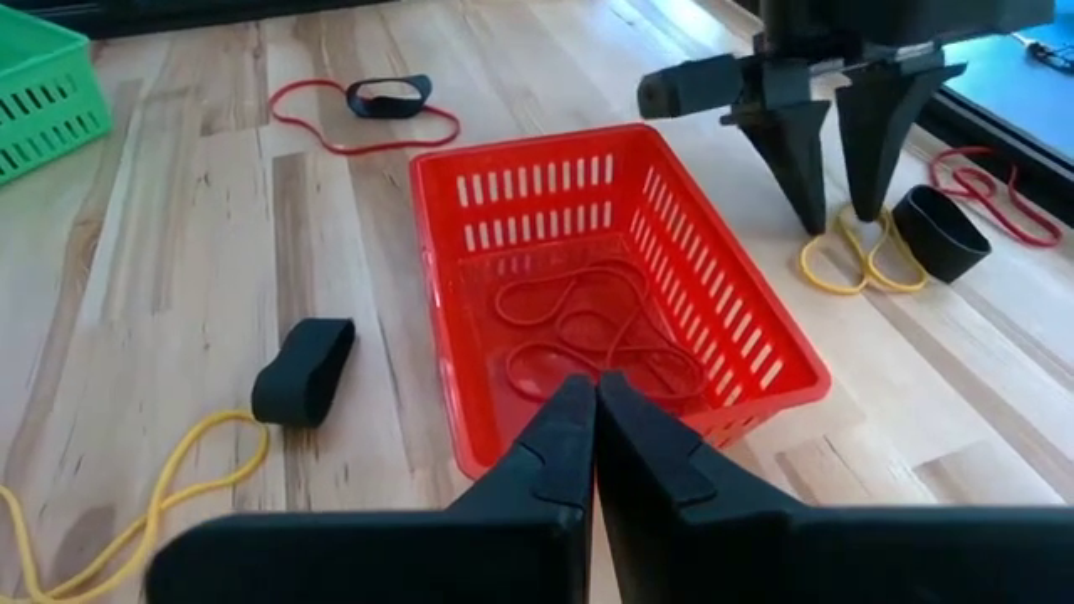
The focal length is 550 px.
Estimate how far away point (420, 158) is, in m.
0.24
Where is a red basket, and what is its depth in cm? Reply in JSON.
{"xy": [579, 245], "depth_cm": 27.8}
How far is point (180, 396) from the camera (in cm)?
22.3
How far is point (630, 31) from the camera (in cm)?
45.7
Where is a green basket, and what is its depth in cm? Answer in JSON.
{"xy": [54, 109], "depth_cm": 31.2}
